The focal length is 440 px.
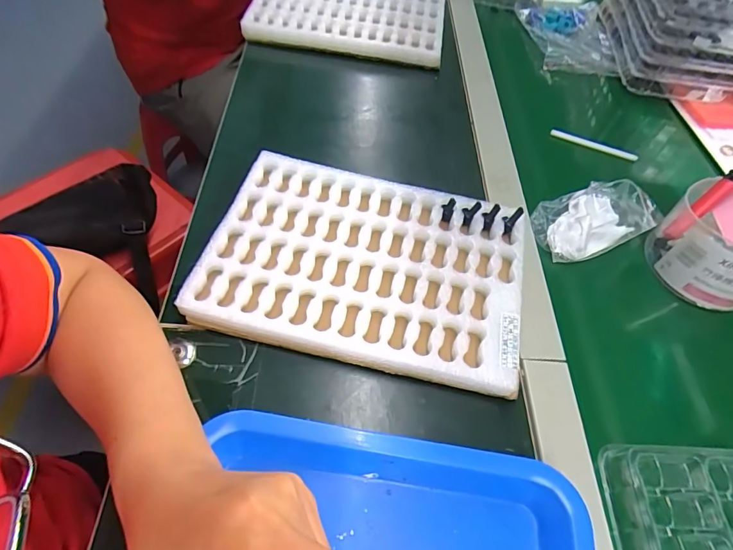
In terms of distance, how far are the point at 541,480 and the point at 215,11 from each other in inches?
34.28

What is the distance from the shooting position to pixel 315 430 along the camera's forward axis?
300mm

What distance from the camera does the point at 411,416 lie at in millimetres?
343

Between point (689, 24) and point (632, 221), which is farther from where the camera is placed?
point (689, 24)

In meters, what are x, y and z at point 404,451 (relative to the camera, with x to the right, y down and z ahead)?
(0.025, 0.118, 0.298)

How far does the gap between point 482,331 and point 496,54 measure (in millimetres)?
608

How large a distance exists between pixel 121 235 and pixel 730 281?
74.6 cm

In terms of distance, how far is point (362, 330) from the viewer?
1.158 ft

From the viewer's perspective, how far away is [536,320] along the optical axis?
376mm

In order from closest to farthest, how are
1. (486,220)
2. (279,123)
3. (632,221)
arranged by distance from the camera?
(486,220) < (632,221) < (279,123)

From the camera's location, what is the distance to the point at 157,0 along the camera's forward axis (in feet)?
2.690

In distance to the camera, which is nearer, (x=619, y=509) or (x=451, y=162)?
(x=619, y=509)

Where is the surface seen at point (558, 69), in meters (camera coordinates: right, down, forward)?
(0.273, -0.293, 0.633)

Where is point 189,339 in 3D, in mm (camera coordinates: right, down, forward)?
(-143, 52, 360)

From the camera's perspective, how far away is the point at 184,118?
900 millimetres

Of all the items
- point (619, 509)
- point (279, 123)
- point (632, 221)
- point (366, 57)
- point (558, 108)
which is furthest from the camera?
point (558, 108)

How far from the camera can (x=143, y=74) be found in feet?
3.082

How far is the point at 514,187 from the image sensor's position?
480mm

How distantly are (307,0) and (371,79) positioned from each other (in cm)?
15.7

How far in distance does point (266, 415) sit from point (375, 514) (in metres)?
0.099

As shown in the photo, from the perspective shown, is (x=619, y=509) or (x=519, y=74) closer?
(x=619, y=509)

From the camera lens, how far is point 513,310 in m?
0.369

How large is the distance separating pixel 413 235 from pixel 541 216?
0.478 feet
